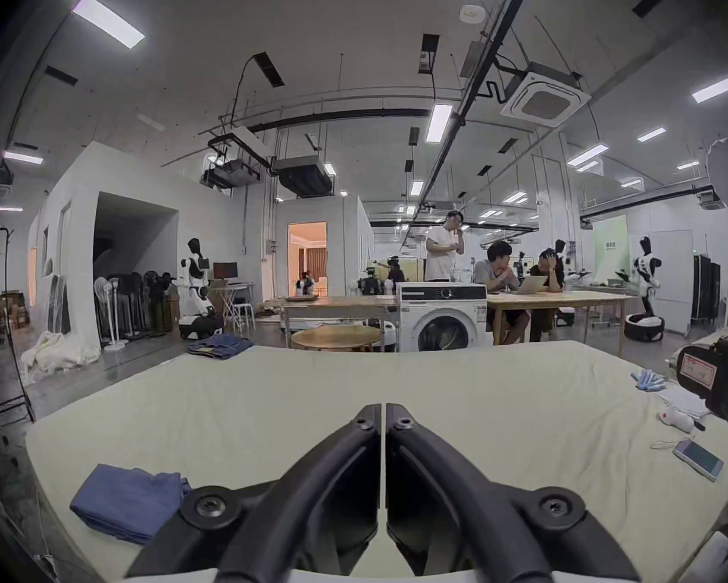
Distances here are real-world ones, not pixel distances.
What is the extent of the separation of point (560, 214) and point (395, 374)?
23.686 ft

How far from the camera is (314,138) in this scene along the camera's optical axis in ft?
22.238

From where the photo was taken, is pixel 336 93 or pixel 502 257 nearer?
pixel 502 257

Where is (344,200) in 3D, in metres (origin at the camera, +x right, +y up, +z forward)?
(-0.567, 2.526, 6.499)

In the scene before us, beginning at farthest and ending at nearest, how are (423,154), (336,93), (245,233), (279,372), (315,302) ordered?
(423,154) → (245,233) → (336,93) → (315,302) → (279,372)

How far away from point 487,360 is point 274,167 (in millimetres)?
5740

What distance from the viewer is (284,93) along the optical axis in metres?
4.501

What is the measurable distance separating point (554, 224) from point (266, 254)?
784.7cm

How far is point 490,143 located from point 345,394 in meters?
8.893

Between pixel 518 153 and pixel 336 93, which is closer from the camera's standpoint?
pixel 336 93

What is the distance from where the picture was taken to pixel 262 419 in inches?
20.85

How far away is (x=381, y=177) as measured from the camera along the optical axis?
29.078ft

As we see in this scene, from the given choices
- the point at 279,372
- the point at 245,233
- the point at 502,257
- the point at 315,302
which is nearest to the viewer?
the point at 279,372

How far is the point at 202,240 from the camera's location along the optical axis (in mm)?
4705

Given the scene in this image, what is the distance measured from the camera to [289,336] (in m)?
1.947

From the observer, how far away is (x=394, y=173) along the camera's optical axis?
8791 mm

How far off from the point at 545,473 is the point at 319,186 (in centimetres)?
651.9

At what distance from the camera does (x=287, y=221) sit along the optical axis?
659.1cm

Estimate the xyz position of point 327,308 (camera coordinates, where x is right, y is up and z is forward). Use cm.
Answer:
(-24.9, -11.6, 165.0)

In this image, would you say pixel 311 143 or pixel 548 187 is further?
pixel 311 143

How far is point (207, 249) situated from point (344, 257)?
350.8cm

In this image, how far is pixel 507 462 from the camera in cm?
33.5

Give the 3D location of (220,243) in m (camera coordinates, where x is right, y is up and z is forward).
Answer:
(-3.504, 1.174, 5.322)
